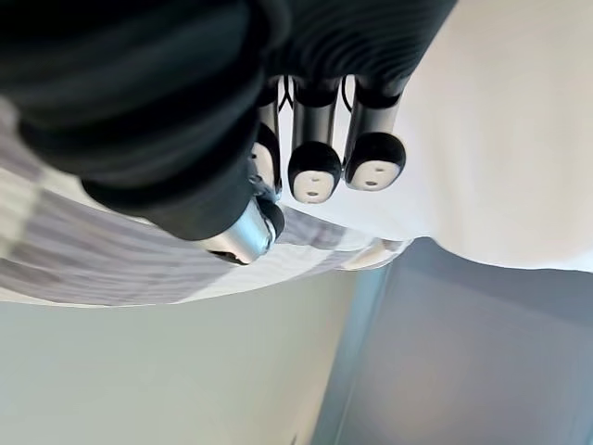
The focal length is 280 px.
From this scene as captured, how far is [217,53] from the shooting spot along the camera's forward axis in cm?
4.9

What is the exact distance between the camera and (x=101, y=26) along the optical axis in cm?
3.9

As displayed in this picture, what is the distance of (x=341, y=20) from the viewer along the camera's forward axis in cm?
6.3

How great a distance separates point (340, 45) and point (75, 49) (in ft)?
0.185

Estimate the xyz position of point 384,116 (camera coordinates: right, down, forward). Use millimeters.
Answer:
(39, -48, 114)

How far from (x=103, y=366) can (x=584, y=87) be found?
919 mm

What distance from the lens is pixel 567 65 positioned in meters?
0.211

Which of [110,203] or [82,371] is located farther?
[82,371]

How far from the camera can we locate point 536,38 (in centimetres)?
20.6

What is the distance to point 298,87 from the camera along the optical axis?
0.119 meters

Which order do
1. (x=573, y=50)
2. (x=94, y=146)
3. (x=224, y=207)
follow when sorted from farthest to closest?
(x=573, y=50) > (x=224, y=207) > (x=94, y=146)

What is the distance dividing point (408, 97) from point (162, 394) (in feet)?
3.041

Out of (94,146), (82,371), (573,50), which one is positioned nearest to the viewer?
(94,146)

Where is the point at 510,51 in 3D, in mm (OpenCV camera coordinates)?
(174, -143, 216)

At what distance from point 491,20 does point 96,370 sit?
0.890 m

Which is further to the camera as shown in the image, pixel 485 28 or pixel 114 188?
pixel 485 28

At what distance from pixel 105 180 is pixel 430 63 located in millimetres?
264

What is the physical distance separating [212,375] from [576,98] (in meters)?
1.028

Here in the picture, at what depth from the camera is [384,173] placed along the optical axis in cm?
12.4

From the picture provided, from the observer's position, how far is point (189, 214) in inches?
3.12

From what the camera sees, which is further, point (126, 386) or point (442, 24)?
point (126, 386)

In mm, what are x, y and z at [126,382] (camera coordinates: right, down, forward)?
(-417, 382, 717)

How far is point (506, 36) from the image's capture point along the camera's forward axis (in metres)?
0.210
